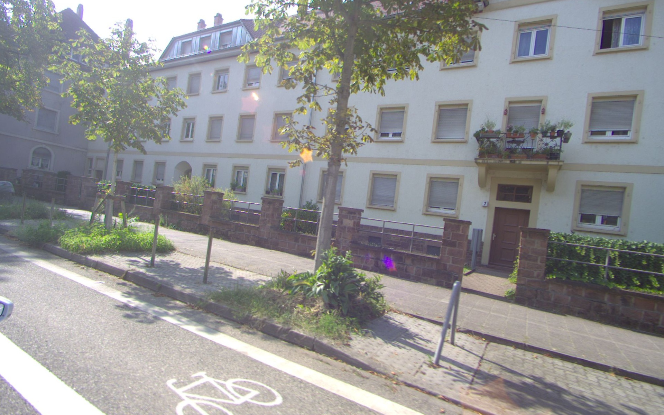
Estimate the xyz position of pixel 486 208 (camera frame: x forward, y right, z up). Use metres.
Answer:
(13.36, 6.00, 0.30)

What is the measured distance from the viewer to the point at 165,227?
43.8 ft

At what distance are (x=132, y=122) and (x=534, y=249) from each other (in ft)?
31.7

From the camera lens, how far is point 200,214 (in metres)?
14.2

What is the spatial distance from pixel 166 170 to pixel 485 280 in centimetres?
2187

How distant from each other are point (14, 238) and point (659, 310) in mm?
14031

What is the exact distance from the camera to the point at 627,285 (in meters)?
6.85

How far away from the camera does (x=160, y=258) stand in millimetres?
7745

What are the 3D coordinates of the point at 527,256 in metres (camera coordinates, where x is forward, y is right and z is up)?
(7.31, 4.17, -0.81)

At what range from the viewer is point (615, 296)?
21.5ft

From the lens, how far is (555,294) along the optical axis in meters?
7.01

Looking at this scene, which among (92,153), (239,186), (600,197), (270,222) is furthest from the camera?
(92,153)

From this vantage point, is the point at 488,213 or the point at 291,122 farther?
the point at 488,213

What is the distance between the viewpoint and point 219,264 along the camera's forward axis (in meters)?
7.87

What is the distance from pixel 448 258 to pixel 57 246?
883 cm

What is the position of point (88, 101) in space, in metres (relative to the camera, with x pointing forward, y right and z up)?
(7.52, -5.41, 2.44)

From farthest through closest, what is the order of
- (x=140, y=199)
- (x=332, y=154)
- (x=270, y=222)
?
1. (x=140, y=199)
2. (x=270, y=222)
3. (x=332, y=154)

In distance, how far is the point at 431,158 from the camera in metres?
14.5

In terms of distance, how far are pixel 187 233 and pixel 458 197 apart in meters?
10.6

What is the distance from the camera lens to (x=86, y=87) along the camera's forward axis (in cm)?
756

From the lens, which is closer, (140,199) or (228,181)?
(140,199)

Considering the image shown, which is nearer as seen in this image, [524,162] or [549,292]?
[549,292]

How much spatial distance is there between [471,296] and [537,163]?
6922 mm
